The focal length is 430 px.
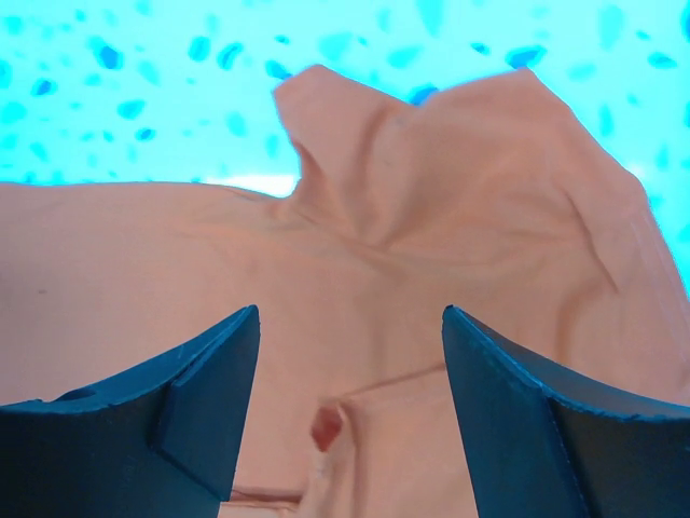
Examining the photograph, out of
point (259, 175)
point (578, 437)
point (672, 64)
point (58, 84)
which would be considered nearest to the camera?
point (578, 437)

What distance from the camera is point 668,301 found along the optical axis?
0.732 feet

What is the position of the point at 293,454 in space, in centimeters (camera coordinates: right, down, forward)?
(-4.2, 13.2, 29.5)

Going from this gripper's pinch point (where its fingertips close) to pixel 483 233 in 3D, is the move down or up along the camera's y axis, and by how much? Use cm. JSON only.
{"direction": "up", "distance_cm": 3.6}

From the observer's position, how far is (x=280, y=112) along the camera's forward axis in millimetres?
262

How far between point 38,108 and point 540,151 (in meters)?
0.348

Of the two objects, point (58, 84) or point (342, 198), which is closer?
point (342, 198)

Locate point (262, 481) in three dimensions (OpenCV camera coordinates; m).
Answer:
(-0.066, 0.156, 0.305)

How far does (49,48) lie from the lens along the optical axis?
299mm

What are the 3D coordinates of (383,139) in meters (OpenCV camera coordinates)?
(0.017, -0.074, 0.249)

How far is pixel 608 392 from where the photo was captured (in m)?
0.077

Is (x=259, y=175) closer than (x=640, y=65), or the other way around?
(x=640, y=65)

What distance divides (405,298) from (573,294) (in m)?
0.094

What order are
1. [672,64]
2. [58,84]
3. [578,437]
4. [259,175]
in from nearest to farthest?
[578,437] → [672,64] → [259,175] → [58,84]

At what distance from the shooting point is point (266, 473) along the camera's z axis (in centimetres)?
30.3

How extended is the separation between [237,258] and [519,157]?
185mm

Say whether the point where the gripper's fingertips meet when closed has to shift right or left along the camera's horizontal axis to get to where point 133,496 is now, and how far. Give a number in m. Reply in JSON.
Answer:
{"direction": "left", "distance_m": 0.034}

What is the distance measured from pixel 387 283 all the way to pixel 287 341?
0.261 feet

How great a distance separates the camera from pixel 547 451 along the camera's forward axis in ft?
0.231

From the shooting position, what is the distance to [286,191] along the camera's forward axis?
269mm

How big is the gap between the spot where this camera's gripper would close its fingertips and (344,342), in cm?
12.8

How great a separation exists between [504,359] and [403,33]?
0.682ft

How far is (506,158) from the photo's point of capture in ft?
0.766

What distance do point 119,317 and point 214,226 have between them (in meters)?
0.110

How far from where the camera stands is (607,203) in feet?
0.735

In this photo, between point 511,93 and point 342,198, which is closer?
point 511,93

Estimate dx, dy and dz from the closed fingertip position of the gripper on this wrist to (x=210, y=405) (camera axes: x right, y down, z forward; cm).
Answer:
(-3.2, 1.4, -5.2)
